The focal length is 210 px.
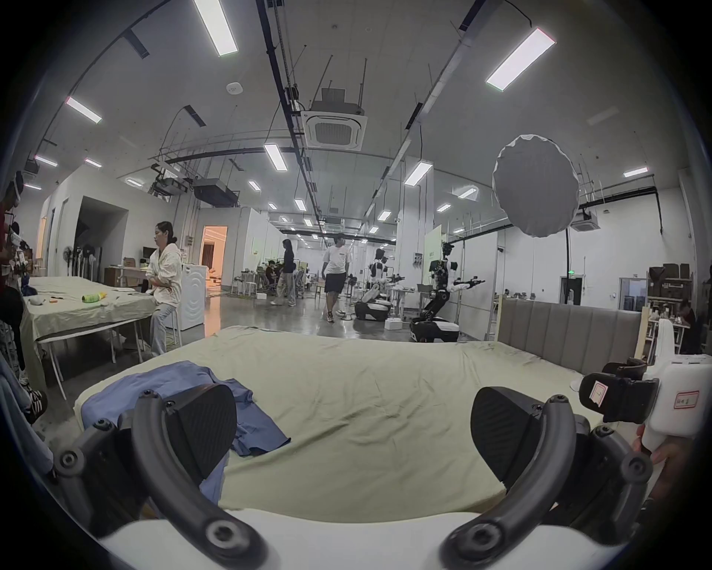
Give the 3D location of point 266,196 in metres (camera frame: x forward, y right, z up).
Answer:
(8.256, -3.966, 3.981)

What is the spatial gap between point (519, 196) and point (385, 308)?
11.501 feet

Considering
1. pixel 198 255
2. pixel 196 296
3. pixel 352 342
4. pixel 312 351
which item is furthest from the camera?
pixel 198 255

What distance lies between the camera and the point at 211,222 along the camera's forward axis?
6545mm

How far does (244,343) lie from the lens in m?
0.95

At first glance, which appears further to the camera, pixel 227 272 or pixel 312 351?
pixel 227 272

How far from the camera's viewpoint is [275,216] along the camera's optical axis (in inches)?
337.44

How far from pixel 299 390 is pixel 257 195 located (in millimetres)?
9713

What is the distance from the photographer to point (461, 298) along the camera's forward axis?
12.191 ft

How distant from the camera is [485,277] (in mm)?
2966

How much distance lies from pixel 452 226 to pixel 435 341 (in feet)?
28.08

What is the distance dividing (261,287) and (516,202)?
724.4 cm

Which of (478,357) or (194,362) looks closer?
(194,362)

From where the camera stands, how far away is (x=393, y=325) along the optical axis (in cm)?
377.9

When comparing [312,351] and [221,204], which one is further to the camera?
[221,204]

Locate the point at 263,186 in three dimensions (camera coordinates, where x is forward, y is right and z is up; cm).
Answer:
(807.2, -410.7, 441.8)

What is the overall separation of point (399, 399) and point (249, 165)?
946.8 cm

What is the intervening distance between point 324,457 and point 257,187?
1002.9 cm

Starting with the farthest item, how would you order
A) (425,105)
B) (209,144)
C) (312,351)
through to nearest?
(209,144)
(425,105)
(312,351)

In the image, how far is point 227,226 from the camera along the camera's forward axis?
21.743ft

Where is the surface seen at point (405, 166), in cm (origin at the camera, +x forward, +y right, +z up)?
(657.9, 175.3, 424.2)

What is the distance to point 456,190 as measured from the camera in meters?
7.65

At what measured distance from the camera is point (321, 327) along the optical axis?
3.57m
